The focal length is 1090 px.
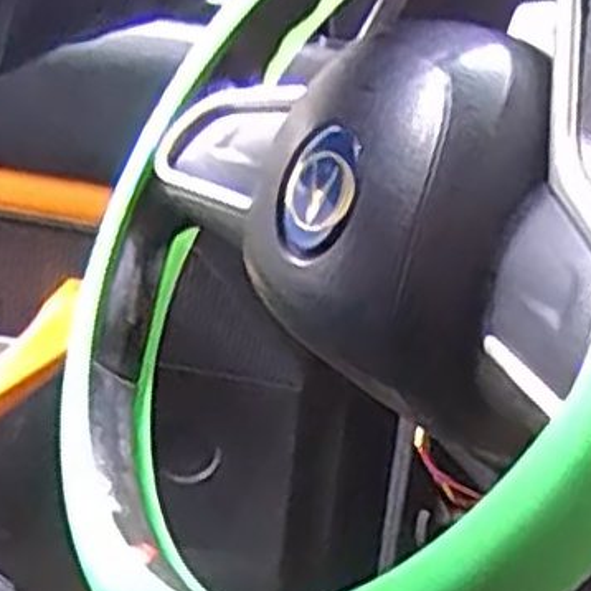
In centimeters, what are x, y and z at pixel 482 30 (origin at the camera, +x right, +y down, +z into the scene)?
(6.8, -9.6, 39.8)

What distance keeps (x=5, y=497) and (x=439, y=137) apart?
2.145ft

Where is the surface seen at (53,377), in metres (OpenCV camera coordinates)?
(-0.190, 0.066, 0.881)

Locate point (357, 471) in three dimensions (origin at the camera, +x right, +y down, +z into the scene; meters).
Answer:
(0.053, 0.151, 0.924)

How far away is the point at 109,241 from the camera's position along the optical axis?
1.726ft

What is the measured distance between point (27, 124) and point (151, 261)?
11.13 inches

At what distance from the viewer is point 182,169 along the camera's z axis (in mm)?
530

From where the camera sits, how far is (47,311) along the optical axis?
852mm

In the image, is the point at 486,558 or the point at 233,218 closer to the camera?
the point at 486,558

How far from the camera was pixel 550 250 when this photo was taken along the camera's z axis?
0.343 meters

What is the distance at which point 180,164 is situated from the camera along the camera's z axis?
0.531 metres

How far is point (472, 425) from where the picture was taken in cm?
37.6

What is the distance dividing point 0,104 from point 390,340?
18.90 inches

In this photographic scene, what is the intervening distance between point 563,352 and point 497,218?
73 mm

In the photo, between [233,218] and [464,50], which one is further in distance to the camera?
[233,218]

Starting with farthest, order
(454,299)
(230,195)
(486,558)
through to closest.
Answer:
(230,195) > (454,299) > (486,558)

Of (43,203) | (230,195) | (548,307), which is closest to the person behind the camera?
(548,307)

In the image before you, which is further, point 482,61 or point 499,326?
point 482,61

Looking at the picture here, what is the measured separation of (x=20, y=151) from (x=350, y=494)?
389mm

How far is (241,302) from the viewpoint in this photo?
2.780 feet

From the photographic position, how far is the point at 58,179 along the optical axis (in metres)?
0.786

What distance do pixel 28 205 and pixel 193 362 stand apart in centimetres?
17.3

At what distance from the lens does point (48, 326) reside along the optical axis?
0.857m
